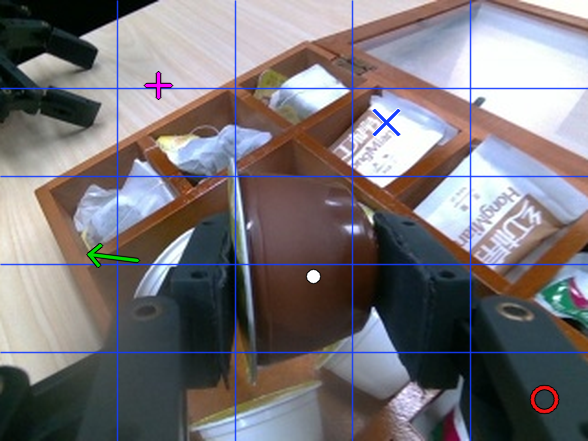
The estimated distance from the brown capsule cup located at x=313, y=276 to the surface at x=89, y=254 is 13.6 centimeters.
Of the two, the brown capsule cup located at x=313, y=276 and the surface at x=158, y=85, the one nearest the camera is the brown capsule cup located at x=313, y=276.
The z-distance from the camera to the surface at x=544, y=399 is 5.2 centimeters.
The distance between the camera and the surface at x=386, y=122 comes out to 22.6 centimeters.
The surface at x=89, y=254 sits 17.9 centimeters from the camera.
